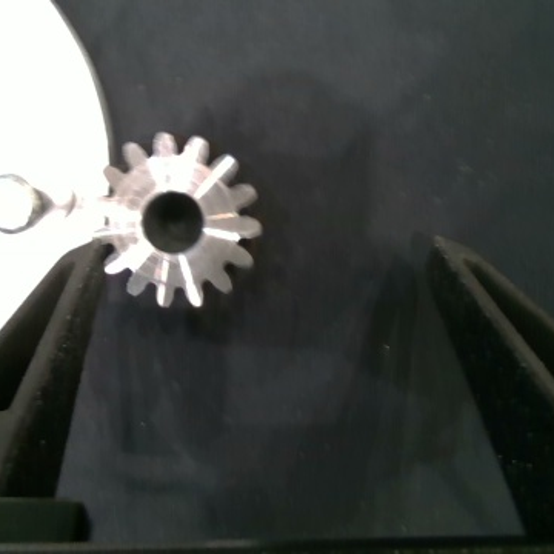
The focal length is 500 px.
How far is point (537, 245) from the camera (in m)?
0.14
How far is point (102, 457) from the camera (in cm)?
16.6
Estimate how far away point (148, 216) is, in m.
0.12
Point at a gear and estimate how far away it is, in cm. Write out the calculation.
Position in the image: (197, 223)
Edge pixels: (168, 304), (192, 137)
Span in pixels = √((192 − 168)² + (304 − 137)²) = 169 px
Real span ≈ 4.2 cm
Depth = focal length × real span ÷ span in pixels = 500 × 4.2 ÷ 169 = 12.4 cm
